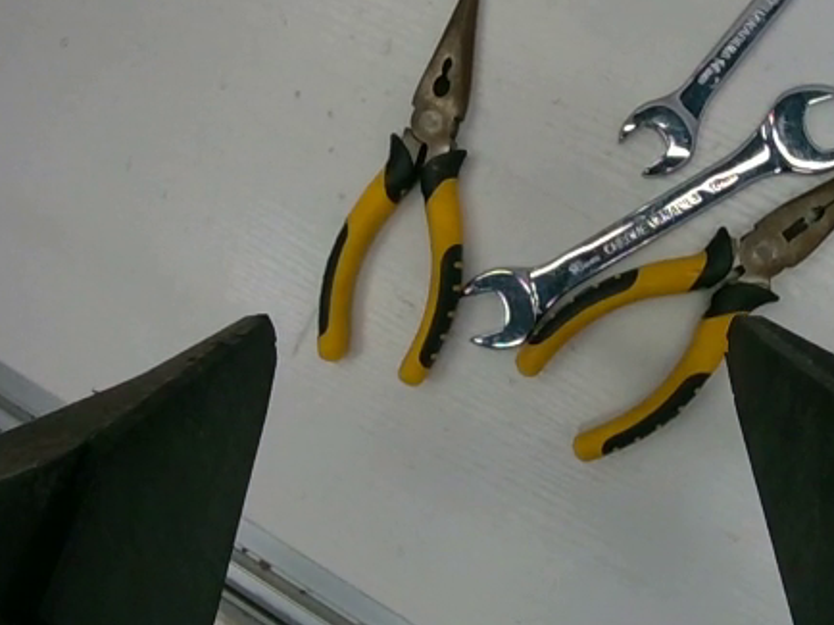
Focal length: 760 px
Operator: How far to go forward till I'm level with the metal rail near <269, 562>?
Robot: 2.4cm
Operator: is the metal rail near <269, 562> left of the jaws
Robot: yes
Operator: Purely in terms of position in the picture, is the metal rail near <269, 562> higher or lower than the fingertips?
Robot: lower
